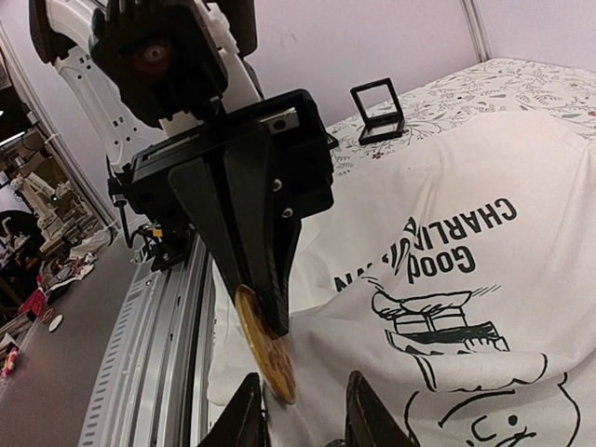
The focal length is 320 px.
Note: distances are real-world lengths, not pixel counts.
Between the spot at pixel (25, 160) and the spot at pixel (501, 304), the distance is 105.8 centimetres.
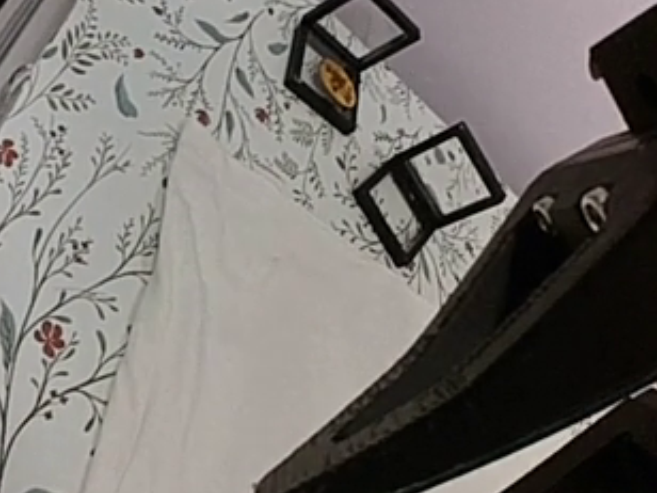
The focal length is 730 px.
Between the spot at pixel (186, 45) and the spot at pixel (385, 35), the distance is 24.1 centimetres.
